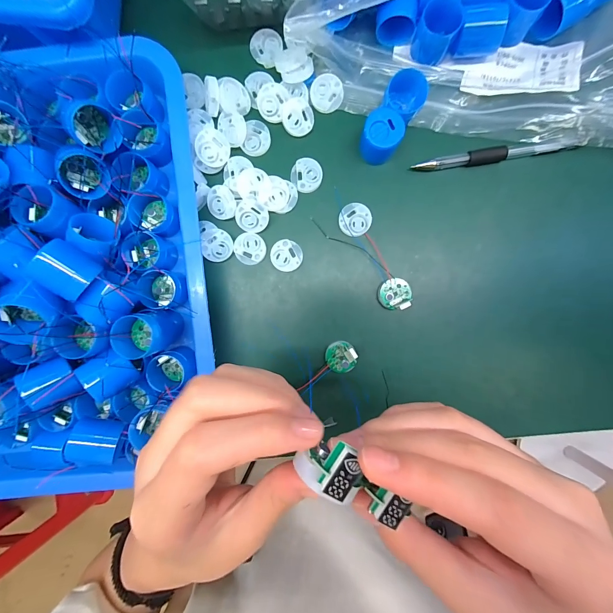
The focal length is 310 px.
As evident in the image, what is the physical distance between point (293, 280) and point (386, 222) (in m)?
0.091

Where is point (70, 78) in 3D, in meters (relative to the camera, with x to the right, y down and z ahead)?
(-0.174, -0.167, 0.225)

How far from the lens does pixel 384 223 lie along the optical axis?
0.253m

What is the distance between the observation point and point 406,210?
25.5 cm

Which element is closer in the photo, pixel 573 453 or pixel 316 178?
pixel 316 178

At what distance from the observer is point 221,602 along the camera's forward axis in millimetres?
221

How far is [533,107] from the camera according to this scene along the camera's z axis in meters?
0.235

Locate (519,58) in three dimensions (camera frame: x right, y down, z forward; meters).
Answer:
(0.168, -0.195, 0.241)

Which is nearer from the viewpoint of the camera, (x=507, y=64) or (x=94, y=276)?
(x=94, y=276)

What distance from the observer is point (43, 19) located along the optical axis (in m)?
0.199

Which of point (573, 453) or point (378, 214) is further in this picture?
point (573, 453)

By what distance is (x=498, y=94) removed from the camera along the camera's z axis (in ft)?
0.787

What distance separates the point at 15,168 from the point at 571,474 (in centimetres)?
141.4

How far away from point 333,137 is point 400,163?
0.059 meters

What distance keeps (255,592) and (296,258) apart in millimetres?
248

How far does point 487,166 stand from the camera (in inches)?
9.81

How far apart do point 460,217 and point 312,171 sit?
0.129 metres

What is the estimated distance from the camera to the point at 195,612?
212 millimetres

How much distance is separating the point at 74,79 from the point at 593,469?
57.45 inches

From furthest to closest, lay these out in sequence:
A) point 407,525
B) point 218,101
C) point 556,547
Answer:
point 218,101 > point 407,525 > point 556,547

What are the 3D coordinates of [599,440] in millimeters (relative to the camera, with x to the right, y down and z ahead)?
(915, 420, 954)

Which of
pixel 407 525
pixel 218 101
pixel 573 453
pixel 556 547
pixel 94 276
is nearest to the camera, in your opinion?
pixel 556 547

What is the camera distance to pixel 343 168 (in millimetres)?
252
